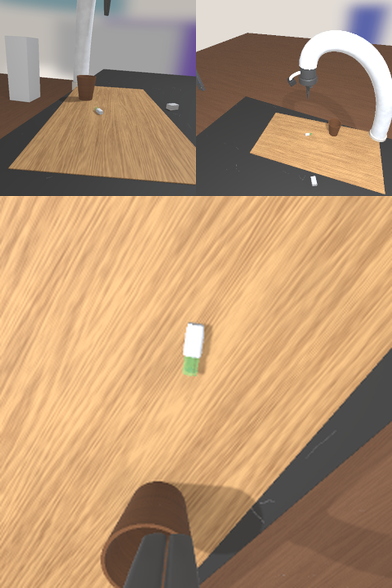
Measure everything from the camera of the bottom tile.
the spot at pixel (x=209, y=240) z-depth: 13.8 inches.
the spot at pixel (x=364, y=267) z-depth: 13.9 inches.
the spot at pixel (x=29, y=220) z-depth: 13.8 inches.
the spot at pixel (x=370, y=217) z-depth: 13.6 inches.
the plug at (x=192, y=348) z-depth: 14.2 inches.
